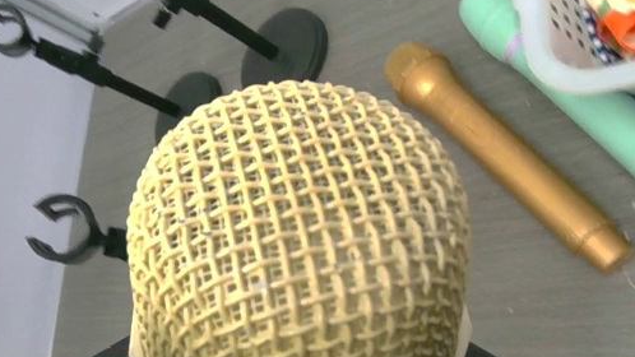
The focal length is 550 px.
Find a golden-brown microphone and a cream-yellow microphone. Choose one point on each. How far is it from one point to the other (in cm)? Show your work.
Golden-brown microphone: at (426, 84), depth ≈ 41.7 cm
Cream-yellow microphone: at (299, 218), depth ≈ 7.2 cm
Gap in the image plane ≈ 14.0 cm
Depth gap = 41.7 − 7.2 = 34.5 cm
Straight-line distance = √(gap in the image plane² + depth gap²) = √(14.0² + 34.5²) = 37.2 cm
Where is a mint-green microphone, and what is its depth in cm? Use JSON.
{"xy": [625, 129], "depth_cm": 32.8}
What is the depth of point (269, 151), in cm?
7.8
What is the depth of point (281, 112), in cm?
8.3
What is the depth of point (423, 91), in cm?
41.8
